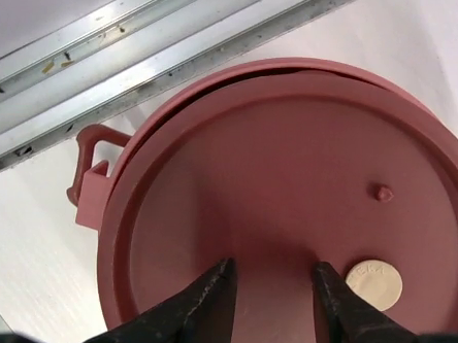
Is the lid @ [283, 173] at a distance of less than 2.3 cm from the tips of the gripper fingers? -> no
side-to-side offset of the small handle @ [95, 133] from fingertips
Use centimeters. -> 7.6 cm to the left
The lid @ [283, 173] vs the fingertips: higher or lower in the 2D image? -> higher
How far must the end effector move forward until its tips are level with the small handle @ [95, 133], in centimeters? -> 5.4 cm
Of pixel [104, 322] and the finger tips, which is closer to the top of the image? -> the finger tips
